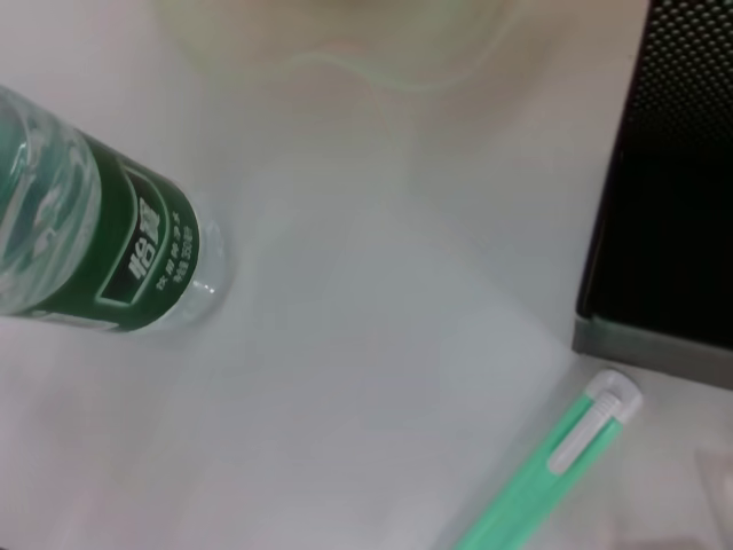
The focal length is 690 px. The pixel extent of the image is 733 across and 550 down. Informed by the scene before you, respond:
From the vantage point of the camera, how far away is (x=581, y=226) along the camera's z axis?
0.237 meters

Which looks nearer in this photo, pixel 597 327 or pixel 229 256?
pixel 597 327

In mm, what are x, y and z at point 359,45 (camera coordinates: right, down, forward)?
(-6, -91, 273)

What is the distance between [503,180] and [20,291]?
158 mm

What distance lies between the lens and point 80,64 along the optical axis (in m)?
0.307

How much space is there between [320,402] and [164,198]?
89 mm

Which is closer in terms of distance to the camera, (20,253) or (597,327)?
(597,327)

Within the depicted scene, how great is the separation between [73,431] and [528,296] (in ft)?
0.598

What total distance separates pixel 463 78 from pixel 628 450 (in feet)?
0.466

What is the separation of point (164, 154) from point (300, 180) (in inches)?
2.45

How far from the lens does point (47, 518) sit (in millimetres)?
270

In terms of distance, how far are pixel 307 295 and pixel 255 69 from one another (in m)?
0.097

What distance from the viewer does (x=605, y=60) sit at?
246 millimetres

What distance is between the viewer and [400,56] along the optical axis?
10.52 inches

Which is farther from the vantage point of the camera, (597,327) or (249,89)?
(249,89)

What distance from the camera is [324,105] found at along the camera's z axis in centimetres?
27.2

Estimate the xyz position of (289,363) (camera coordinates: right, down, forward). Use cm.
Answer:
(-3.1, 3.2, 25.6)

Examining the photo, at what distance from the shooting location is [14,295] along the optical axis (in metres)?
0.185

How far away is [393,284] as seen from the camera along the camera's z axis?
0.251m

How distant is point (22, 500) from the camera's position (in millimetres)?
274

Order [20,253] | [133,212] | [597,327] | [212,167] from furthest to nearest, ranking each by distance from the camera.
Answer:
1. [212,167]
2. [133,212]
3. [20,253]
4. [597,327]

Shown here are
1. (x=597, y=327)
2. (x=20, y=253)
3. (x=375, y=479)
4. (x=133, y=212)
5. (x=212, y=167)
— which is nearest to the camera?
(x=597, y=327)

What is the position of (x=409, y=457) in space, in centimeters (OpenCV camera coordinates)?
(1.2, 6.2, 23.8)
